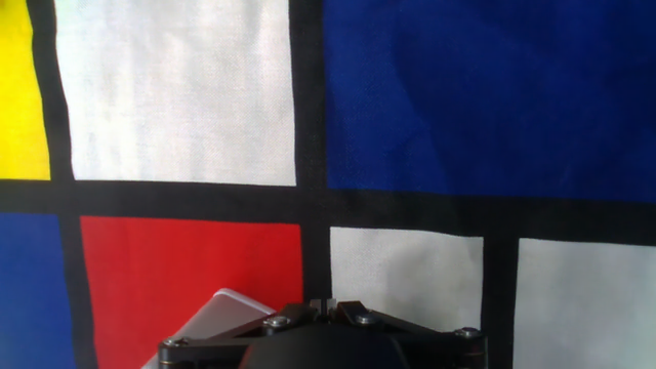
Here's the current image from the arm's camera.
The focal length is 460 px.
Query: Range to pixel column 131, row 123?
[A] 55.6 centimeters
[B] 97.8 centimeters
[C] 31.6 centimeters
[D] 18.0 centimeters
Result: [C] 31.6 centimeters
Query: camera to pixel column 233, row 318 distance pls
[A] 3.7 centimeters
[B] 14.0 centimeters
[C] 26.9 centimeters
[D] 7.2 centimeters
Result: [C] 26.9 centimeters
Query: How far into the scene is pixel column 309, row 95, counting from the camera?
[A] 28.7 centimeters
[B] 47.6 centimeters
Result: [A] 28.7 centimeters
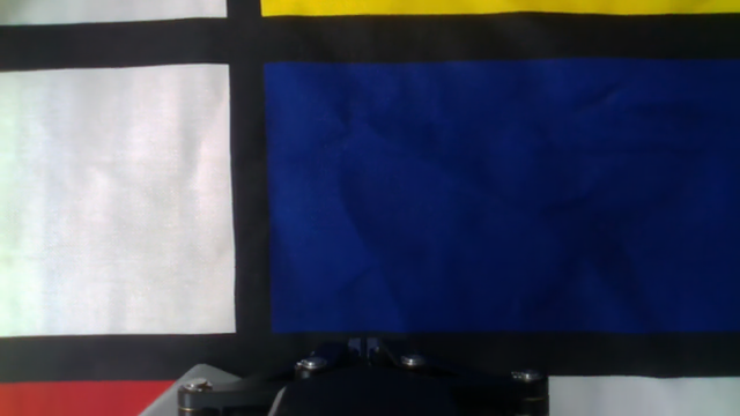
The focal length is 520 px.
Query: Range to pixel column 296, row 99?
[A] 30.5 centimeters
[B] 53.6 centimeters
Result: [A] 30.5 centimeters
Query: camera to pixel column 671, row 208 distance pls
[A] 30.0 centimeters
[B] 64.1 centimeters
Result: [A] 30.0 centimeters
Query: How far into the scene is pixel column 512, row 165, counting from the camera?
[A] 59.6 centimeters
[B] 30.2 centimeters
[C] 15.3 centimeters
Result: [B] 30.2 centimeters
